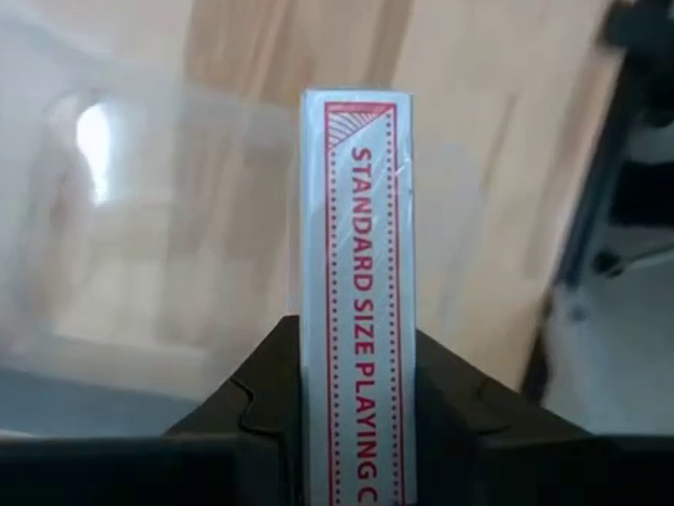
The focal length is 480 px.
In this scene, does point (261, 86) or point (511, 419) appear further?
point (261, 86)

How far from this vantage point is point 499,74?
265mm

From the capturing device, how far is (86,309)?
0.231 m

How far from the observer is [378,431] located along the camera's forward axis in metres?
0.074

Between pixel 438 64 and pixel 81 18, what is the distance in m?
0.176

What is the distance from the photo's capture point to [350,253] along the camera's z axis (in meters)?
0.076

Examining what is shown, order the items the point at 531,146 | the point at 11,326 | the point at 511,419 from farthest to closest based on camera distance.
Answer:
the point at 531,146, the point at 11,326, the point at 511,419

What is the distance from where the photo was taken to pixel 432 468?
2.99 inches

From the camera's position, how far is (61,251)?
8.83 inches

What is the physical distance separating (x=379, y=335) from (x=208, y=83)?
7.62 inches

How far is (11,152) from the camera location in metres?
0.213

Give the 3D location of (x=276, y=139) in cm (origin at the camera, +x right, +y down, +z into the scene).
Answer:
(-3.1, -5.8, 24.2)

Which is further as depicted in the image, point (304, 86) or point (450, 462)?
point (304, 86)

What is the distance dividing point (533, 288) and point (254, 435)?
265mm

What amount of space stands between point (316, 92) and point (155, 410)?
0.721 feet

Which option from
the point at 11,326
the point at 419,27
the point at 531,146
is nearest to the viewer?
the point at 11,326

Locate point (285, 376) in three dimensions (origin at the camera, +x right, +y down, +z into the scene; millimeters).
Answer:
(-8, 19, 75)

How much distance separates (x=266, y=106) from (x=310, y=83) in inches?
1.00

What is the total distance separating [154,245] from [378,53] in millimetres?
150

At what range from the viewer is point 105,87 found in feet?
0.717

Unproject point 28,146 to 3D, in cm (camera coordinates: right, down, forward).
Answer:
(-14.5, -5.0, 21.4)

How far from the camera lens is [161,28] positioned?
0.221m

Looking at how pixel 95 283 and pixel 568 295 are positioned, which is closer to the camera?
pixel 95 283
